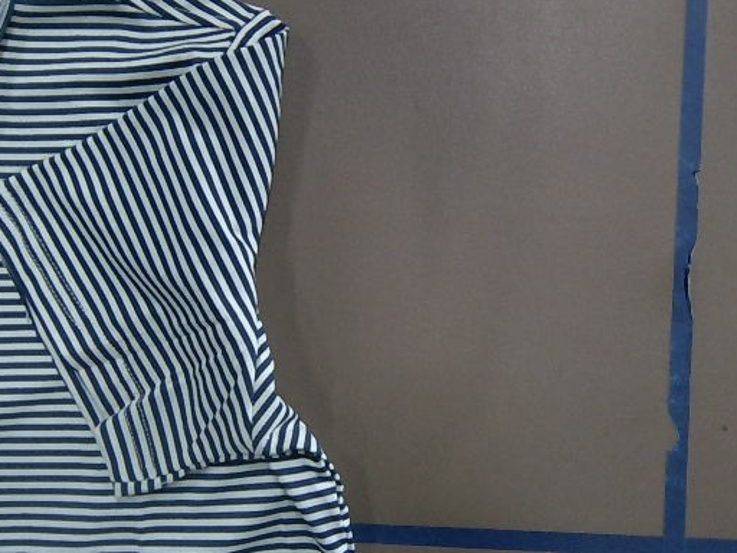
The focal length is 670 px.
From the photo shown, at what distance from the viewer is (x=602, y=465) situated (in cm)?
30.7

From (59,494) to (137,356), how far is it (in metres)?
0.08

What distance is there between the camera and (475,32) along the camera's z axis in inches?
12.55

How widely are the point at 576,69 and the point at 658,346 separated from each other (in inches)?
5.34

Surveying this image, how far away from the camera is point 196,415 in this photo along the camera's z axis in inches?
12.40

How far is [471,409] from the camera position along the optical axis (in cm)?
31.3

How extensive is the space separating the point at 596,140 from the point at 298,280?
156 mm

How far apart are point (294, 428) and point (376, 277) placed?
0.264ft

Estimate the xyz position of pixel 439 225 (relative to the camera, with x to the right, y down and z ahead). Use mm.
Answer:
(34, -24, 317)

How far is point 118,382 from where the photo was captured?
0.32 m

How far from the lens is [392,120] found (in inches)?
12.62

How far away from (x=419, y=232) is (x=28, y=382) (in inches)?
7.90

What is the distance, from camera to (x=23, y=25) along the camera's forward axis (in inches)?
13.04

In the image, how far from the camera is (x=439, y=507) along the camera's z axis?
12.28 inches

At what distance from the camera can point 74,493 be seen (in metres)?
0.32

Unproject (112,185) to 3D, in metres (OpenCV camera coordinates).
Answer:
(-0.122, -0.043, 0.322)

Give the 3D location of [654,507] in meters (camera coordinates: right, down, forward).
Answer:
(0.134, 0.108, 0.305)

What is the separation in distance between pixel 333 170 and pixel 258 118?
42 millimetres
